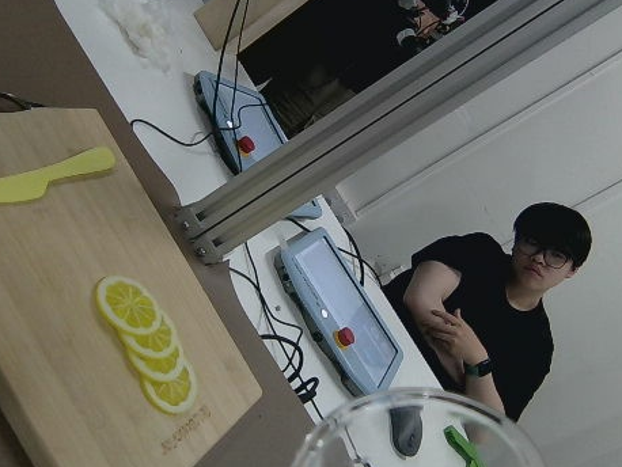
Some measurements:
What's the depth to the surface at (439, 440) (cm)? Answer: 25.1
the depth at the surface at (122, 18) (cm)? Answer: 100.4
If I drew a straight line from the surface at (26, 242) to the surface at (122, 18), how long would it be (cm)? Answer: 63.4
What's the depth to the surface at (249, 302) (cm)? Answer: 91.3
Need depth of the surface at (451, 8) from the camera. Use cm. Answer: 118.3
